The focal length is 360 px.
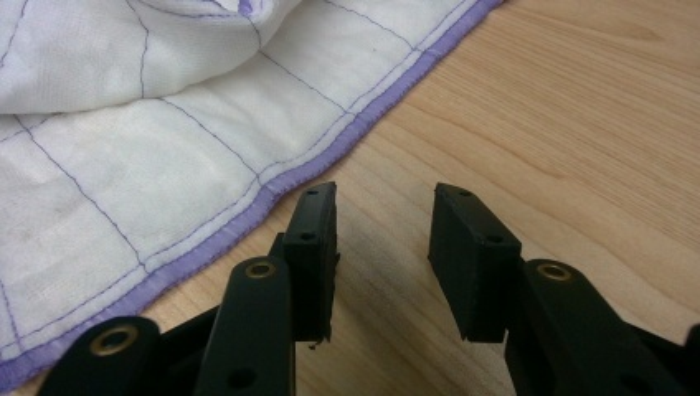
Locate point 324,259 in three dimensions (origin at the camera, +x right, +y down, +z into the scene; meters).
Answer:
(-0.005, 0.012, 0.070)

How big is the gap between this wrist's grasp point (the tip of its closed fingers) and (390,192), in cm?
1.5

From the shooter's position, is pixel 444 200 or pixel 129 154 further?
pixel 129 154

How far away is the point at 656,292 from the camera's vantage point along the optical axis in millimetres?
104

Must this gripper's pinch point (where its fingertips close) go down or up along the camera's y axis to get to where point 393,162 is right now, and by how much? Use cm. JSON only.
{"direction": "up", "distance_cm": 2.1}

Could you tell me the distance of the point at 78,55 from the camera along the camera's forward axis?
129 millimetres

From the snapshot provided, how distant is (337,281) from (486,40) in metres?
0.12

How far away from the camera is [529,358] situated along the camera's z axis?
63 mm

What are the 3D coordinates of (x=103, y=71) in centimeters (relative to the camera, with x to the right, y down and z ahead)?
(-9.2, -4.8, 13.3)

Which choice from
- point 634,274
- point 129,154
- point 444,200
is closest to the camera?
point 444,200

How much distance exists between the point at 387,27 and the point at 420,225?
0.315 feet

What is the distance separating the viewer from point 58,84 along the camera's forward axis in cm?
13.1

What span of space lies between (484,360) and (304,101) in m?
0.11

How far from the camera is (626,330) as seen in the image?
0.05 metres

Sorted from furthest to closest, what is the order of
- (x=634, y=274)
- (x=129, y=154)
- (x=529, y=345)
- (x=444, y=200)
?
(x=129, y=154)
(x=634, y=274)
(x=444, y=200)
(x=529, y=345)

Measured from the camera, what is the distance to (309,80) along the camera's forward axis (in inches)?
5.75

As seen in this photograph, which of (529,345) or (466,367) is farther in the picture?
(466,367)

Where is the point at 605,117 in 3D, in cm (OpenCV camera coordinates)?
(9.7, -3.1, 13.5)

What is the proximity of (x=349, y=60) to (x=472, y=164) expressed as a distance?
68 mm

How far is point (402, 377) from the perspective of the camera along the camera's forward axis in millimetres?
95

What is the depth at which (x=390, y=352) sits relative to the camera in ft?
0.32

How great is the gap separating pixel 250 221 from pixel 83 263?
0.170ft

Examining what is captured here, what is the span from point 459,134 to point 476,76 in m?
0.03

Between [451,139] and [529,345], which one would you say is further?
[451,139]

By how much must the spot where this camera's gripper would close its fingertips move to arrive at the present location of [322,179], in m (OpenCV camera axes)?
(-0.018, -0.015, 0.013)

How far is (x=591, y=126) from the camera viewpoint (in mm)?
133

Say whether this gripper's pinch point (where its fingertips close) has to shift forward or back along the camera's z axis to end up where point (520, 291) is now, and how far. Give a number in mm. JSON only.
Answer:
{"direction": "back", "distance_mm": 46}
